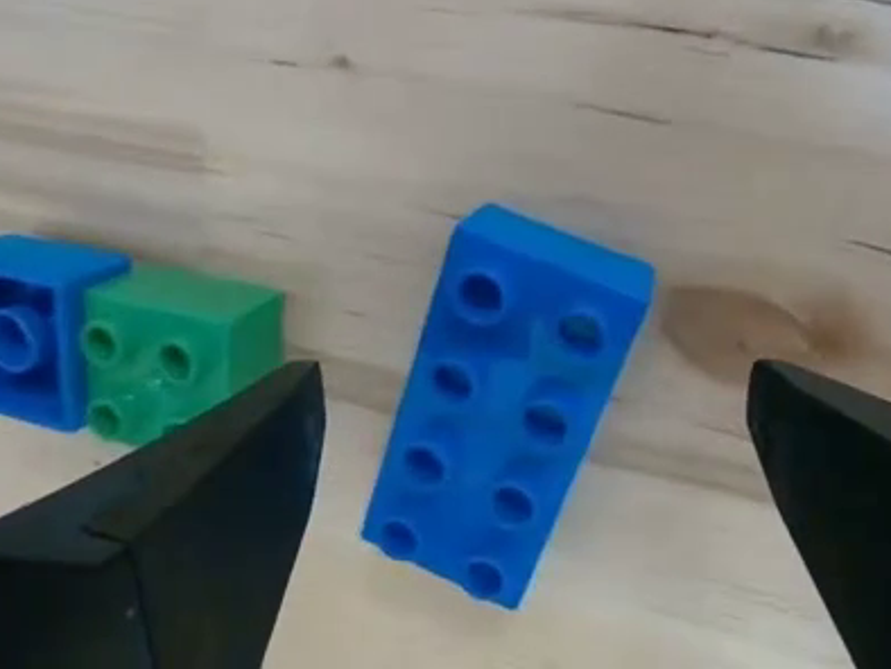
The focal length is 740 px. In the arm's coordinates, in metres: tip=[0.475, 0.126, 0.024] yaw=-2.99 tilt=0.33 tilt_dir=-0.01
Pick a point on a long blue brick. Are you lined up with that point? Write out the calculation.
Long blue brick: at (509, 405)
Spot straight below the gripper: (558, 370)
Gap right in the picture ≈ -0.007 m
Gap up in the picture ≈ -0.007 m
Picture right, in the arm's axes = (cos(yaw), sin(yaw)) = (cos(-2.99), sin(-2.99)) = (-0.989, -0.151)
Picture up, in the arm's axes = (-sin(yaw), cos(yaw)) = (0.151, -0.989)
Move = gap right × picture right + gap up × picture up = -0.007 × (-0.989, -0.151) + (-0.007) × (0.151, -0.989) = (0.006, 0.008) m
Goal = tip + move = (0.475, 0.126) + (0.006, 0.008) = (0.481, 0.134) m
Distance to move = √(0.006² + 0.008²) = 0.010 m
Lined up (within 0.02 m)? 0.010 < 0.02, so yes
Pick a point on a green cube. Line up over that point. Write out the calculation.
Green cube: at (182, 353)
Spot straight below the gripper: (558, 370)
Gap right in the picture ≈ -0.071 m
Gap up in the picture ≈ -0.007 m, after correcting for the viewing angle (in raw pixels, the point is above the landing spot)
Picture right, in the arm's axes = (cos(yaw), sin(yaw)) = (cos(-2.99), sin(-2.99)) = (-0.989, -0.151)
Picture up, in the arm's axes = (-sin(yaw), cos(yaw)) = (0.151, -0.989)
Move = gap right × picture right + gap up × picture up = -0.071 × (-0.989, -0.151) + (-0.007) × (0.151, -0.989) = (0.069, 0.018) m
Goal = tip + move = (0.475, 0.126) + (0.069, 0.018) = (0.544, 0.144) m
Distance to move = √(0.069² + 0.018²) = 0.071 m
Lined up before the move (within 0.02 m)? 0.071 ≥ 0.02, so no
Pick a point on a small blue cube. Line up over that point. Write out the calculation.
Small blue cube: at (7, 317)
Spot straight below the gripper: (558, 370)
Gap right in the picture ≈ -0.108 m
Gap up in the picture ≈ -0.003 m
Picture right, in the arm's axes = (cos(yaw), sin(yaw)) = (cos(-2.99), sin(-2.99)) = (-0.989, -0.151)
Picture up, in the arm's axes = (-sin(yaw), cos(yaw)) = (0.151, -0.989)
Move = gap right × picture right + gap up × picture up = -0.108 × (-0.989, -0.151) + (-0.003) × (0.151, -0.989) = (0.106, 0.019) m
Goal = tip + move = (0.475, 0.126) + (0.106, 0.019) = (0.581, 0.145) m
Distance to move = √(0.106² + 0.019²) = 0.108 m
Lined up before the move (within 0.02 m)? 0.108 ≥ 0.02, so no
